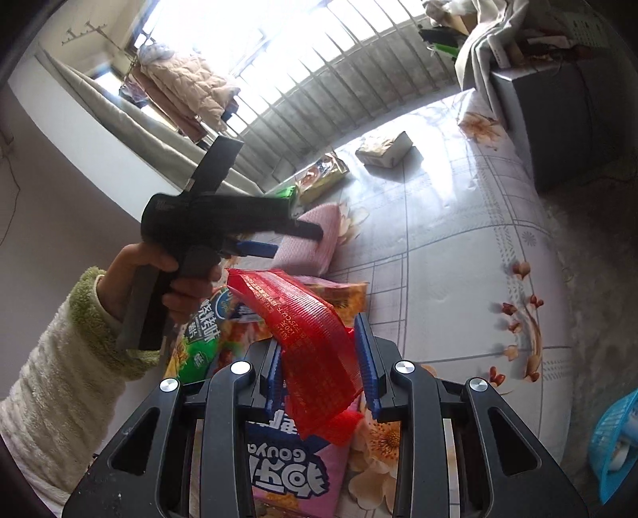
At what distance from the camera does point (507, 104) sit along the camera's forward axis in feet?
1.44

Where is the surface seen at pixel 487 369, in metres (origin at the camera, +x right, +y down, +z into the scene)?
(0.102, 0.067, 0.121)

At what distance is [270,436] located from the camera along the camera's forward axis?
0.15 metres

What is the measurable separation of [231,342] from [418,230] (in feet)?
0.69

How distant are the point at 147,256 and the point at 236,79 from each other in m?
2.12

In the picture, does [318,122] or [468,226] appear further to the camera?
[318,122]

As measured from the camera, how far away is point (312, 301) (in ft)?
0.39

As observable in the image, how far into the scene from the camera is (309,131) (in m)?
1.95

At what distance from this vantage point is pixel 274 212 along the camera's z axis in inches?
7.89

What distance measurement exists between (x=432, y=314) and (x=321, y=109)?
207.4cm

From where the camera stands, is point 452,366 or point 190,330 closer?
point 452,366

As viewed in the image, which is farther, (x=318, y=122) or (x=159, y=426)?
(x=318, y=122)

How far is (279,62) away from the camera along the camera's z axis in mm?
1424

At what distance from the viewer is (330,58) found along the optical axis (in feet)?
4.51

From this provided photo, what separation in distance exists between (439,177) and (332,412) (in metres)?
0.25

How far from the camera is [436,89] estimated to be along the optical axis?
54.98 inches

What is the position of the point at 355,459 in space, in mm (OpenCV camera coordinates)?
(21, 140, 133)
